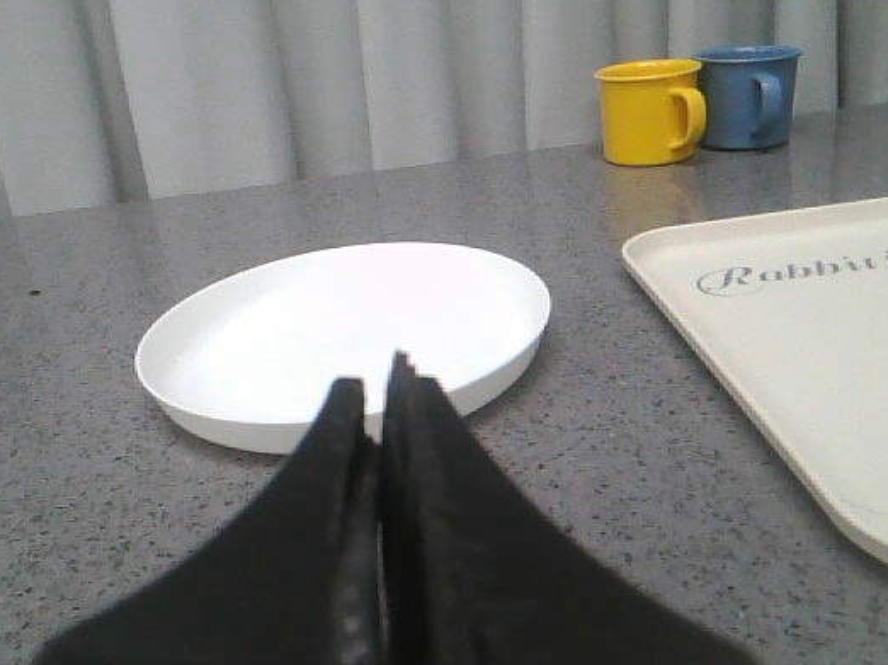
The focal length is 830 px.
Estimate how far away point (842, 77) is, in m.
0.722
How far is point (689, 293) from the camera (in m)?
0.394
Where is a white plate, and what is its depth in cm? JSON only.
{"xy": [347, 337], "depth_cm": 40.3}
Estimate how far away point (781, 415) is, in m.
0.288
